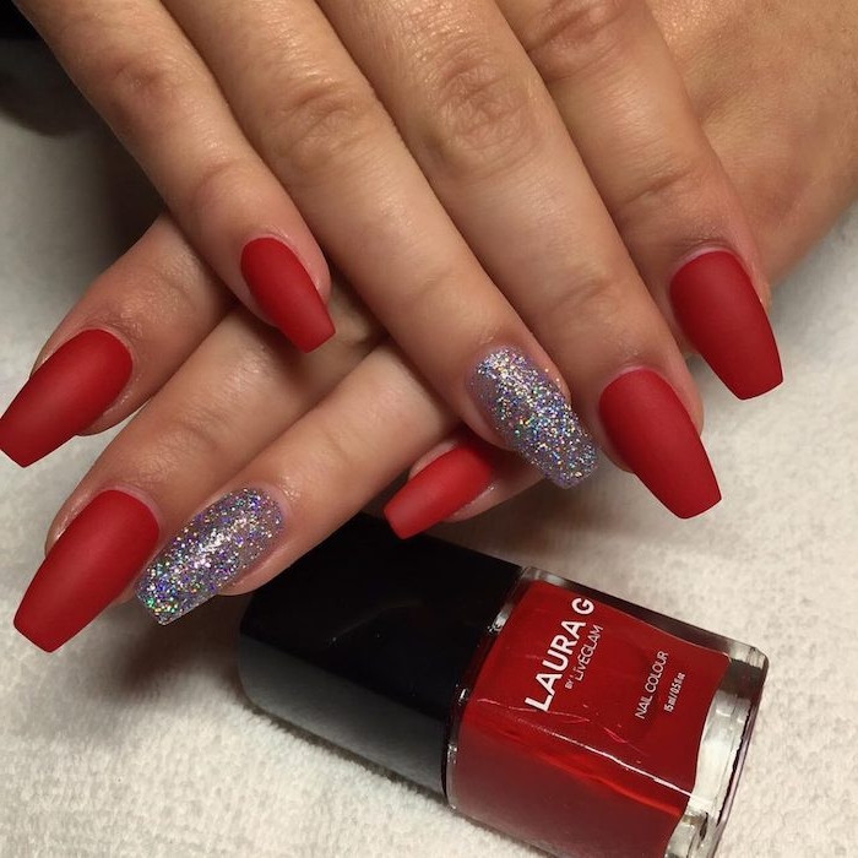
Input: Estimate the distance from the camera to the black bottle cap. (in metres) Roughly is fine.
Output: 0.19 metres
